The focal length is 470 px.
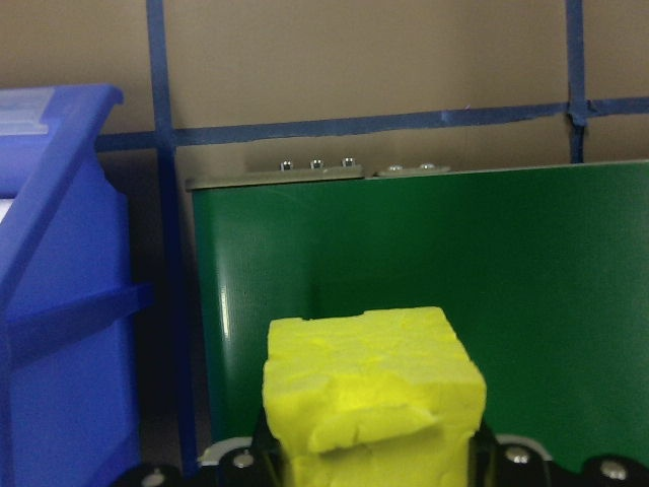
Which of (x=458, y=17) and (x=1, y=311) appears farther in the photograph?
(x=458, y=17)

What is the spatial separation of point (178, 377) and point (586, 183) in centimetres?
24.6

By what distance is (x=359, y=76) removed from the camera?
0.904ft

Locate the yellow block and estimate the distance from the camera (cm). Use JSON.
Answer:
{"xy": [370, 386], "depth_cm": 12.7}

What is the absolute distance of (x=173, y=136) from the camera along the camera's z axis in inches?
10.99

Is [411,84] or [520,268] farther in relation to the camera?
[411,84]

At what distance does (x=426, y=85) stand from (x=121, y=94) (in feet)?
0.55

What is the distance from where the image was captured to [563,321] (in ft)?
0.71

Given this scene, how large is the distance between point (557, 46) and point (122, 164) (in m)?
0.27

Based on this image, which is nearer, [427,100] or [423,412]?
[423,412]

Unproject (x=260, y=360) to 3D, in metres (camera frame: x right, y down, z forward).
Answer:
(-0.031, 0.053, 0.215)

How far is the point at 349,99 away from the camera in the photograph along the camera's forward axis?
0.907 feet

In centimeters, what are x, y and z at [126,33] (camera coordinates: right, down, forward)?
(-12.0, -12.4, 27.7)

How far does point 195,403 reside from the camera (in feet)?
0.94

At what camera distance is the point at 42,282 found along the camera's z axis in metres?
0.19

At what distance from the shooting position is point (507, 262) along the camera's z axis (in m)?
0.21

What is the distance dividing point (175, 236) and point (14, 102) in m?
0.10

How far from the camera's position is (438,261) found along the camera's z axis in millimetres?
212
